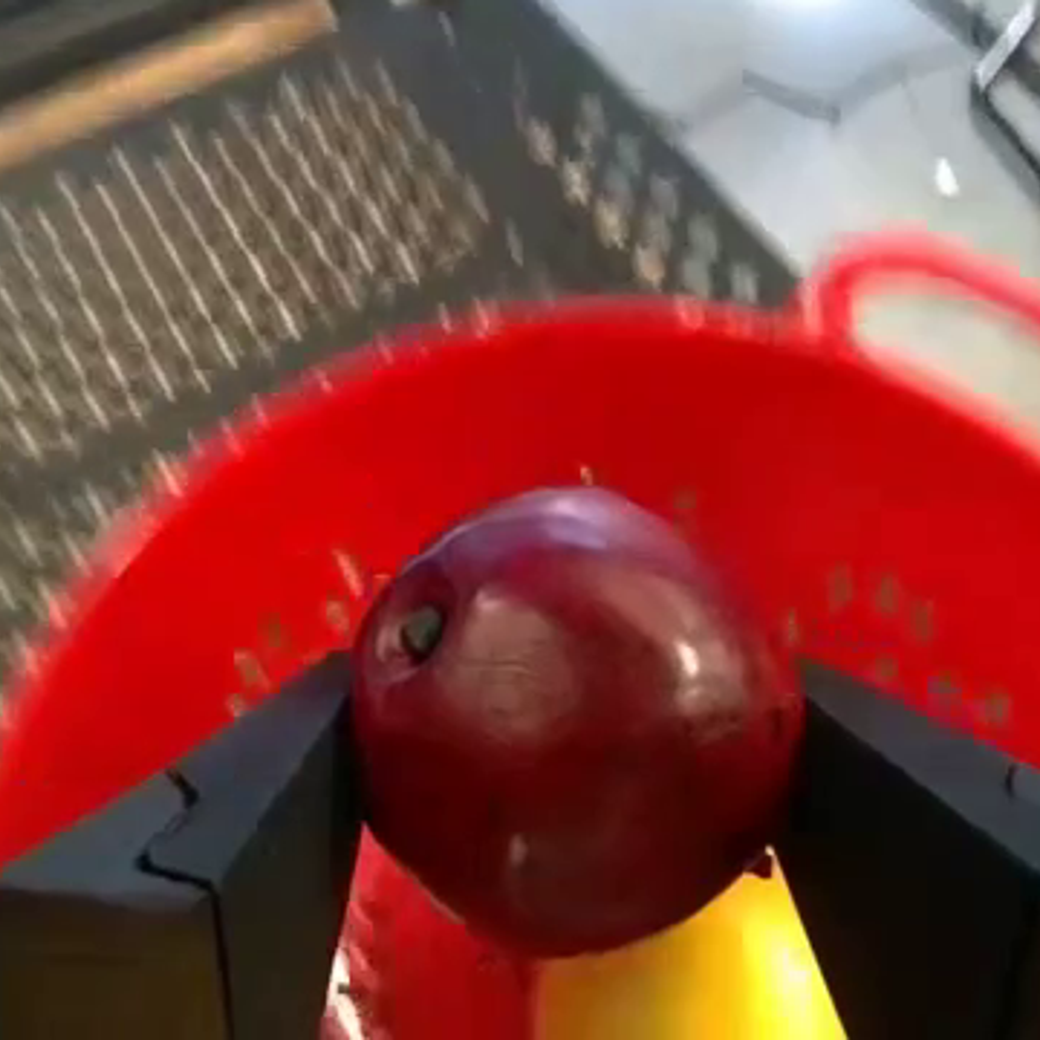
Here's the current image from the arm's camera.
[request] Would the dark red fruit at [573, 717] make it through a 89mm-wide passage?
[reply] yes
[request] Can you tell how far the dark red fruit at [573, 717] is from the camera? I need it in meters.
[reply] 0.084m
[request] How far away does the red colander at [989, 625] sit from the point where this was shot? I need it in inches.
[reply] 5.3in
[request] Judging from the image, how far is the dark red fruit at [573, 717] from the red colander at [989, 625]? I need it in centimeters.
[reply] 8.1cm
